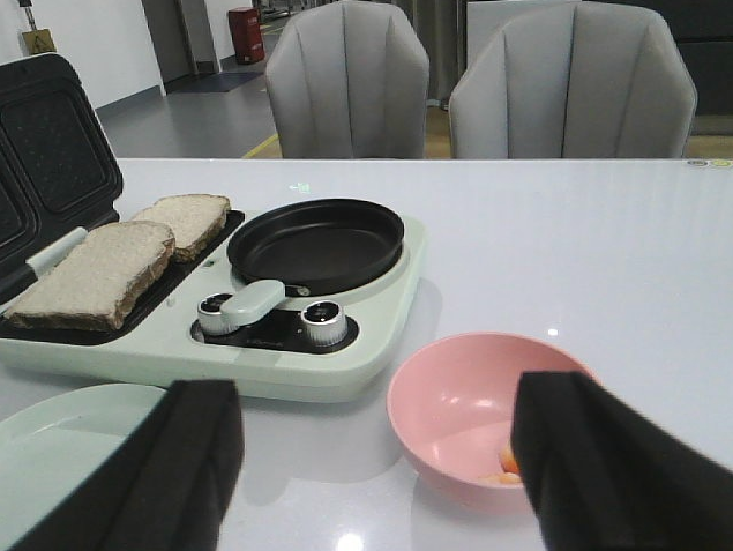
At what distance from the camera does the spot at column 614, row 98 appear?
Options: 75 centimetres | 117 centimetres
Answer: 117 centimetres
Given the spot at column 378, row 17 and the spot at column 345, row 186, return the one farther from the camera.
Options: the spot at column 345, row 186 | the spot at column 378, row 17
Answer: the spot at column 378, row 17
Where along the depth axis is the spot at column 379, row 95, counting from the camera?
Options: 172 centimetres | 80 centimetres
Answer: 172 centimetres
